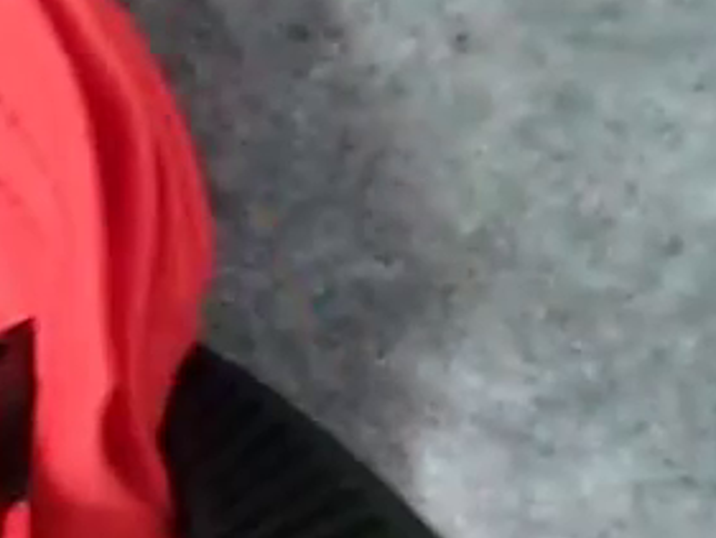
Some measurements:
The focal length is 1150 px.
From where this photo was taken, how far away is the point at (592, 47)? Tell me briefly. Around 4.1 inches.
the depth at the point at (602, 42)? Tell me briefly. 4.1 inches from the camera.
How far does the camera sit from the point at (691, 429)? Answer in a sentence. It's 4.6 inches away.
The point at (439, 80) — depth? Tell me briefly. About 4.2 inches from the camera.
How far away does the point at (610, 133) sit from the point where this was shot? Answer in a sentence. I'd say 4.2 inches.
How far is the point at (370, 480) from me, looking through this camera? Tell me briefly. Maybe 4.2 inches.
